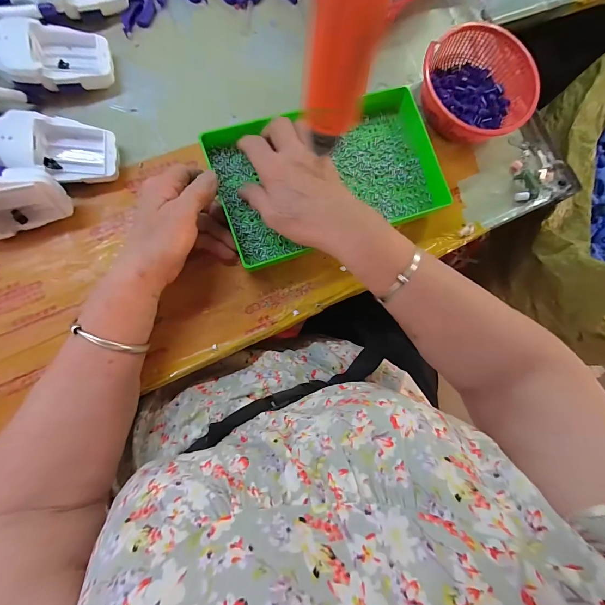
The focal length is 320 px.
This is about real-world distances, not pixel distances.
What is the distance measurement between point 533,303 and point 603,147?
0.279 m

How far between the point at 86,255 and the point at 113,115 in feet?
0.518

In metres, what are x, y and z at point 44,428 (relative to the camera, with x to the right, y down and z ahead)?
(-0.193, 0.094, 0.237)

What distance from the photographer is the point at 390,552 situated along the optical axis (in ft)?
0.485

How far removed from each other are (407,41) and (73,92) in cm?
40.1

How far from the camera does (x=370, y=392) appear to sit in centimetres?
23.5

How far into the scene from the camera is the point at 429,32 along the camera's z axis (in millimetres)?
412

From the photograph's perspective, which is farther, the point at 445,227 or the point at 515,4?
the point at 515,4

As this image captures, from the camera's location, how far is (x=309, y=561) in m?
0.153

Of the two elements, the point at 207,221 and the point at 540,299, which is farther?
the point at 540,299

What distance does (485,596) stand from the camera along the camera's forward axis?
0.422 feet

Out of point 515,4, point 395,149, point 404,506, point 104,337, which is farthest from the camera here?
point 515,4

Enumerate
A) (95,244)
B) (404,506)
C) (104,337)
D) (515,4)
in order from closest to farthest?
1. (404,506)
2. (104,337)
3. (95,244)
4. (515,4)

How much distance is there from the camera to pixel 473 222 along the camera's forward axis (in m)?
0.393

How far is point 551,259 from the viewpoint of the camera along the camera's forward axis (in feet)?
1.476

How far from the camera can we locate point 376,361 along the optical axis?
13.82 inches

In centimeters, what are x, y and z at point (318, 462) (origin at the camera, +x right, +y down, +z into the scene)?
(1.0, 9.9, 19.7)

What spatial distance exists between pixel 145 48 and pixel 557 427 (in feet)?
1.809

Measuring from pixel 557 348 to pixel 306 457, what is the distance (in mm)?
234

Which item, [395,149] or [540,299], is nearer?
[395,149]

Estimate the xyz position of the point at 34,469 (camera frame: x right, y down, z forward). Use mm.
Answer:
(-193, 120, 228)

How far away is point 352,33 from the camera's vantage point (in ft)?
0.440

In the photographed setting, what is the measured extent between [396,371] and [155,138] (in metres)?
0.392
